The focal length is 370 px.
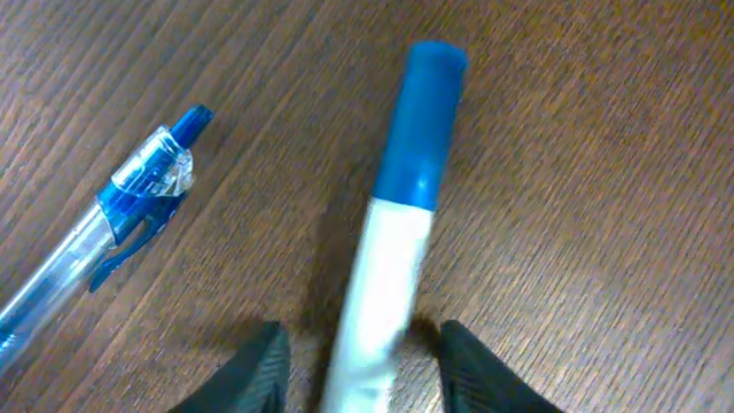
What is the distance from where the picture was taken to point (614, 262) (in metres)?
0.101

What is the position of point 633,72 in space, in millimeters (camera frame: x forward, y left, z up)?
(100, -72, 36)

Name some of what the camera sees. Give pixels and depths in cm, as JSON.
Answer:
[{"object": "pen", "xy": [126, 218], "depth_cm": 9.3}, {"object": "marker", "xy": [390, 252], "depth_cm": 8.7}]

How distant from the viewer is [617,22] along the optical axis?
3.91 inches

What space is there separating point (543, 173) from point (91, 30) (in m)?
0.129

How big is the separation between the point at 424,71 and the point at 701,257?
3.58 inches

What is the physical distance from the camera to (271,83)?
10.1 centimetres

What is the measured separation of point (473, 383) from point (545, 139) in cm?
6.6

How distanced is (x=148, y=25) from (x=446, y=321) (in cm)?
11.2

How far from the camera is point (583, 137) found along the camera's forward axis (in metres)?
0.100

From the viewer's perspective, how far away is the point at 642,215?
100mm

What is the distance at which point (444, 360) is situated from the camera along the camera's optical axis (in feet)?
0.297

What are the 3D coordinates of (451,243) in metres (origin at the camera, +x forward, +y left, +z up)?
(0.101, -0.023, -0.010)

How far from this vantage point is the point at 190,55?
0.101 meters

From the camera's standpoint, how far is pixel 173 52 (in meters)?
0.101
